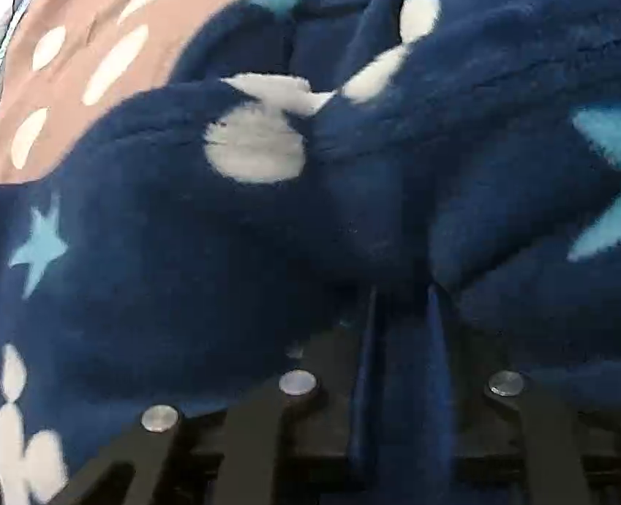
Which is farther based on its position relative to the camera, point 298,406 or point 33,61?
point 33,61

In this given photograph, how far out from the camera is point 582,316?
3.14 inches

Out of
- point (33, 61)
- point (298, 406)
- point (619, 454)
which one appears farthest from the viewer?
point (33, 61)

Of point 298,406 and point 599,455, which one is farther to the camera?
point 298,406

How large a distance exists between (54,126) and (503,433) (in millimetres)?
392

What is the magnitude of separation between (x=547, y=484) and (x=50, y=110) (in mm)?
463

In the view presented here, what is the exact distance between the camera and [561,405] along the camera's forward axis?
67 millimetres

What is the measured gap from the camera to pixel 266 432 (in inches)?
2.84

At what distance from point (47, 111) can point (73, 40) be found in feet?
0.463

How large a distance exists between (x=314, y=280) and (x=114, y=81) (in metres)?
0.248

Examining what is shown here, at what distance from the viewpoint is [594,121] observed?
0.074m

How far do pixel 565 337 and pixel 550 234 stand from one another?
0.90 inches

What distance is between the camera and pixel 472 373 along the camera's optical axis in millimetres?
82

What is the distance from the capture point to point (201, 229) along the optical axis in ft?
0.385

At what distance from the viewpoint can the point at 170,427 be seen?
0.243 ft

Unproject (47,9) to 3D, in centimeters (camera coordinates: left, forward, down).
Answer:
(40.9, 50.5, -32.2)

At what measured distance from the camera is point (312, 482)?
2.81 inches

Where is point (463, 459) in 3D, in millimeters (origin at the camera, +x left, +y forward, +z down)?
(-23, 65, 35)

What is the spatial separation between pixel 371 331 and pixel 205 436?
44 mm

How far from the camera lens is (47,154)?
317mm

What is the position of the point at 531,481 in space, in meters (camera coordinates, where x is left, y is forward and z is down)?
(-0.030, 0.055, 0.035)

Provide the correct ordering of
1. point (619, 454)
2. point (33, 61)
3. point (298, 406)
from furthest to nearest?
point (33, 61)
point (298, 406)
point (619, 454)
